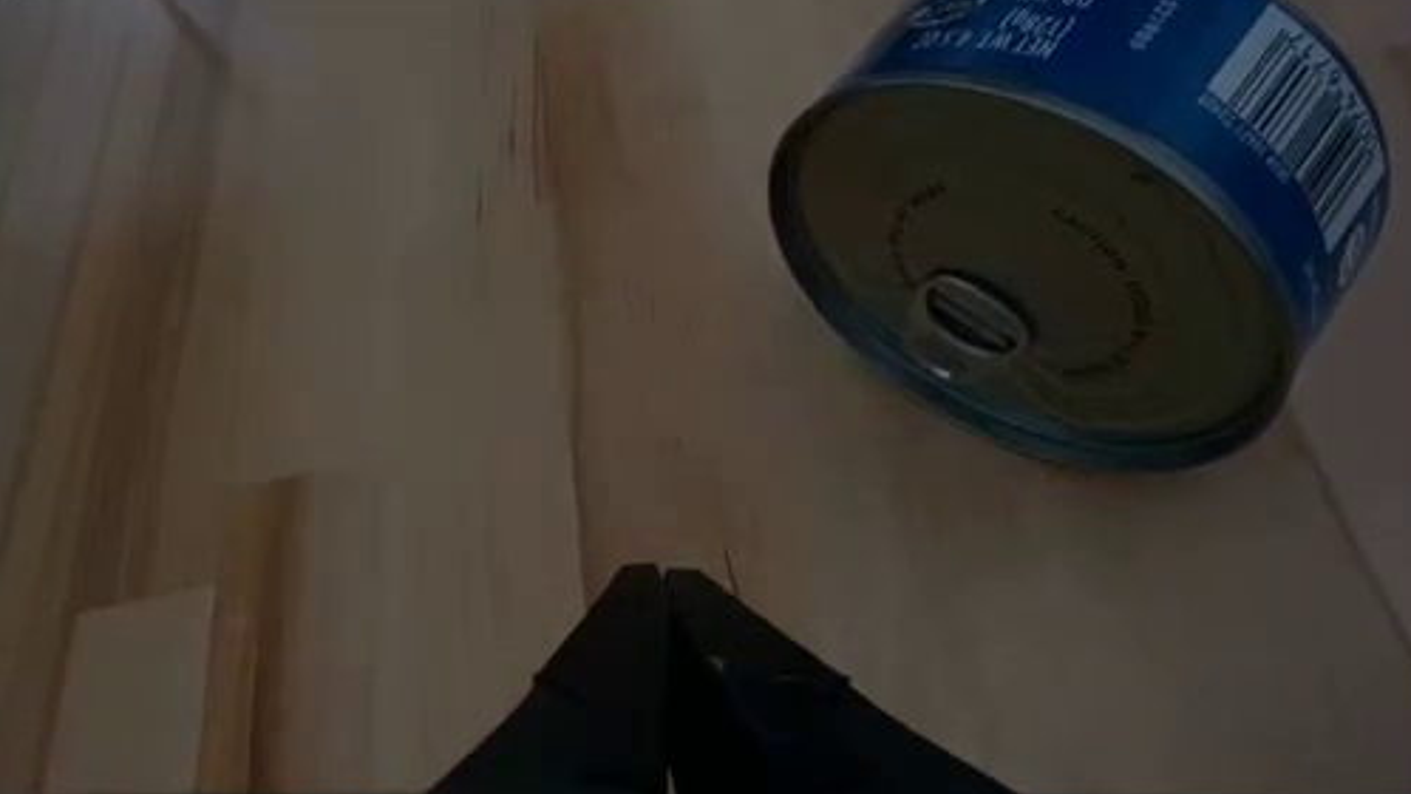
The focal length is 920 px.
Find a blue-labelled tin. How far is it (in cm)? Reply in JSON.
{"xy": [1080, 182], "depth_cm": 12.0}
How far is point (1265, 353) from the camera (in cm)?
12.3
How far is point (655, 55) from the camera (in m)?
0.26
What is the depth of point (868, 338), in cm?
18.5
